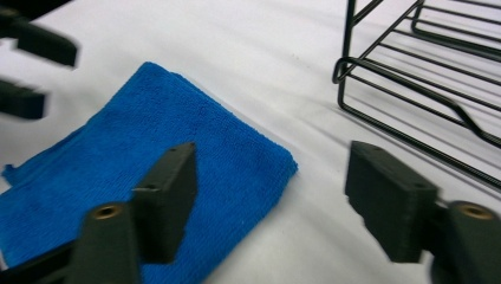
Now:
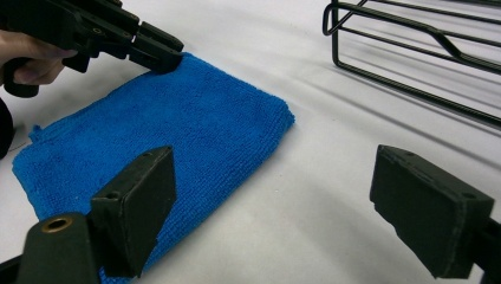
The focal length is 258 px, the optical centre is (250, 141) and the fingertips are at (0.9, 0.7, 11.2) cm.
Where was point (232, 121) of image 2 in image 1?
[231, 168]
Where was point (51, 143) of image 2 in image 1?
[27, 188]
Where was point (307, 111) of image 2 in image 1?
[311, 158]
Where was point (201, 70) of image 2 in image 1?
[194, 102]
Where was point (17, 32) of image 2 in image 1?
out of view
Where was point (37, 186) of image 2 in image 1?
[11, 245]
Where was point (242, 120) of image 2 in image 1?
[243, 167]
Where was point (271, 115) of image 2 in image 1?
[275, 167]
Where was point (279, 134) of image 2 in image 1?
[283, 187]
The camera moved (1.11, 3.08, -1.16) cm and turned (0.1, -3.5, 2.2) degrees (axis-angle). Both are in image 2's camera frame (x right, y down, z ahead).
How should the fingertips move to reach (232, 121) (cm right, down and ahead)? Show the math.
In image 1: (231, 168)
Lens distortion: small
Corrected for the turn = (231, 168) rotated by (-0.1, 3.5, -2.2) degrees = (248, 169)
Parallax in y = 169 - 121 = 48 px
Pixels from centre = 169 - 141 = 28 px
Depth = (focal length * move down - pixels from centre * move ahead) / parallax = (258 * 3.08 - 28 * (-1.16)) / 48 = (794.64 - (-32.48)) / 48 = 827.12 / 48 = 17.2 cm
Right of the camera = (x - centre x) * depth / focal length = (232 - 250) * 17.2 / 258 = -1.2 cm
Down from the camera = (y - centre y) * depth / focal length = (121 - 141) * 17.2 / 258 = -1.3 cm
From the fingertips = (right, down, depth) - fingertips = (-1.2, -1.3, 17.2) - (0.9, 0.7, 11.2) = (-2.1, -2.0, 6.0) cm
Is that point where the fingertips would close? no
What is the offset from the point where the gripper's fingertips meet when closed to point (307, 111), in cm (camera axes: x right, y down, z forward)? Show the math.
In image 1: (311, 158)
Lens distortion: small
Corrected for the turn = (311, 158) rotated by (-0.1, 3.5, -2.2) degrees = (329, 156)
Parallax in y = 156 - 111 = 45 px
Pixels from centre = 156 - 141 = 15 px
Depth = (focal length * move down - pixels from centre * move ahead) / parallax = (258 * 3.08 - 15 * (-1.16)) / 45 = (794.64 - (-17.4)) / 45 = 812.04 / 45 = 18.0 cm
Right of the camera = (x - centre x) * depth / focal length = (307 - 250) * 18.0 / 258 = 4.0 cm
Down from the camera = (y - centre y) * depth / focal length = (111 - 141) * 18.0 / 258 = -2.1 cm
From the fingertips = (right, down, depth) - fingertips = (4.0, -2.1, 18.0) - (0.9, 0.7, 11.2) = (3.1, -2.8, 6.8) cm
Is that point where the fingertips would close? no
